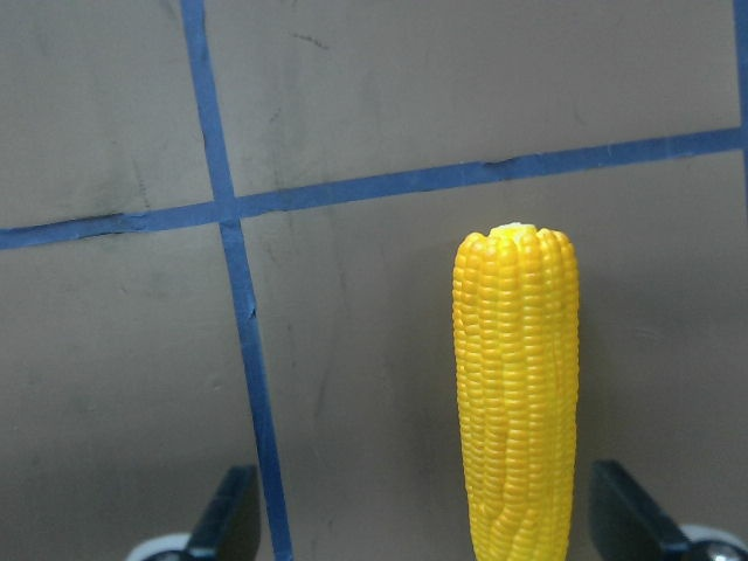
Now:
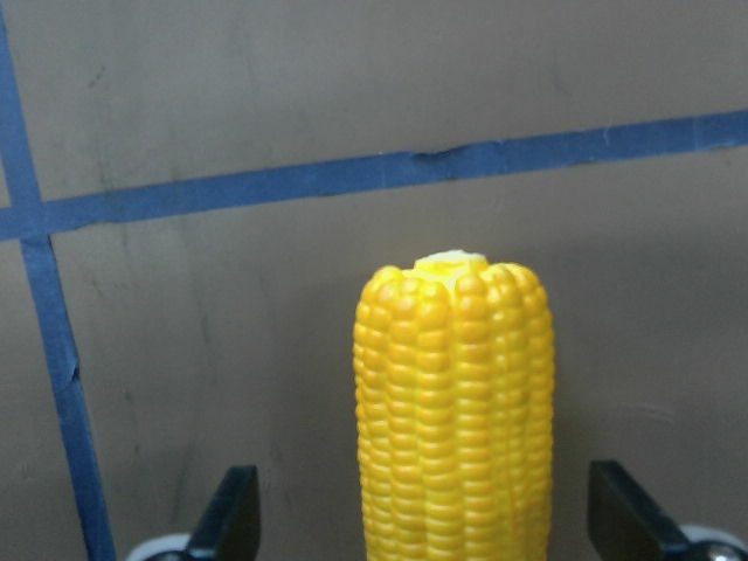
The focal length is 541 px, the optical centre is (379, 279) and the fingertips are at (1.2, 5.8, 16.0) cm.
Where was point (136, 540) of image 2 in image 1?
[291, 429]
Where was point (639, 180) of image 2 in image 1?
[631, 178]
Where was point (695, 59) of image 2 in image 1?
[666, 100]
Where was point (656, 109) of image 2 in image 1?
[641, 132]
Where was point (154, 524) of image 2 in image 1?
[304, 417]
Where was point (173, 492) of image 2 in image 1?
[317, 395]
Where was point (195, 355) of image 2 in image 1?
[335, 299]
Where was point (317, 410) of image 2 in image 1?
[418, 335]
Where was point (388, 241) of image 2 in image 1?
[466, 221]
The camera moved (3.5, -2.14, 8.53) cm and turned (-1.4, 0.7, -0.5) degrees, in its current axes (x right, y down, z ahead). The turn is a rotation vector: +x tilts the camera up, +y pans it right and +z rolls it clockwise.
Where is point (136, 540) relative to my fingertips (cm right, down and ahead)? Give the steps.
Match in image 1: (291, 429)
Lens distortion: small
Corrected for the turn = (291, 429) rotated by (1.4, -0.7, 0.5) degrees = (284, 414)
Parallax in x = 284 − 136 = 148 px
Pixels from centre = 284 − 379 = -95 px
Depth = (focal length × move right − pixels from centre × move ahead) ÷ parallax = (541 × 3.5 − (-95) × 8.53) ÷ 148 = (1893.5 − (-810.35)) ÷ 148 = 2703.85 ÷ 148 = 18.3 cm
Right of the camera = (x − centre x) × depth ÷ focal length = (136 − 379) × 18.3 ÷ 541 = -8.2 cm
Down from the camera = (y − centre y) × depth ÷ focal length = (540 − 279) × 18.3 ÷ 541 = 8.8 cm
Offset = (right, down, depth) − fingertips = (-8.2, 8.8, 18.3) − (1.2, 5.8, 16.0) = (-9.4, 3.0, 2.3) cm
Between the fingers? no
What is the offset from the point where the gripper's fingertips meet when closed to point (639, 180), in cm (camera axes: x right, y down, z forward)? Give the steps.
Match in image 1: (631, 178)
Lens distortion: small
Corrected for the turn = (631, 178) rotated by (1.4, -0.7, 0.5) degrees = (625, 167)
Parallax in x = 625 − 639 = -14 px
Pixels from centre = 625 − 379 = 246 px
Depth = (focal length × move right − pixels from centre × move ahead) ÷ parallax = (541 × 3.5 − 246 × 8.53) ÷ (-14) = (1893.5 − 2098.38) ÷ (-14) = -204.88 ÷ (-14) = 14.6 cm
Right of the camera = (x − centre x) × depth ÷ focal length = (639 − 379) × 14.6 ÷ 541 = 7.0 cm
Down from the camera = (y − centre y) × depth ÷ focal length = (180 − 279) × 14.6 ÷ 541 = -2.7 cm
Offset = (right, down, depth) − fingertips = (7.0, -2.7, 14.6) − (1.2, 5.8, 16.0) = (5.8, -8.5, -1.4) cm
Between the fingers? no
